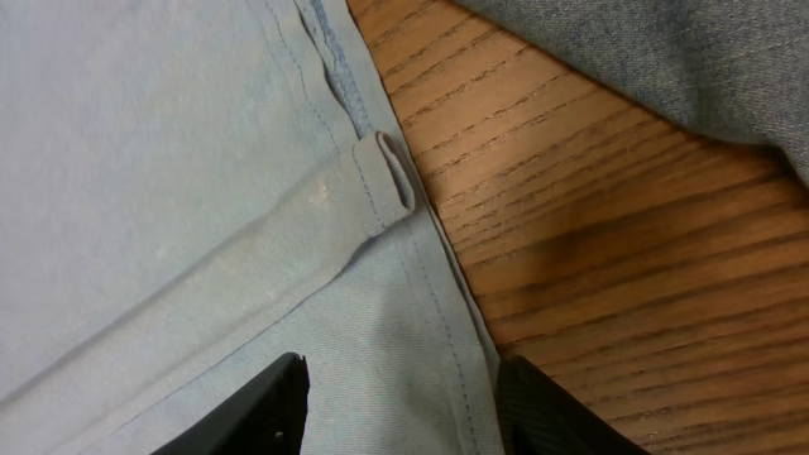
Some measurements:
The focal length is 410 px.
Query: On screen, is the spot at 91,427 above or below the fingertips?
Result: below
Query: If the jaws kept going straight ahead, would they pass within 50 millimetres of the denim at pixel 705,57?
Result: no
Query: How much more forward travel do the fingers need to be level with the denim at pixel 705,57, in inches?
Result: 1.3 inches
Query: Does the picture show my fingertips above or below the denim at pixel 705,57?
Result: below
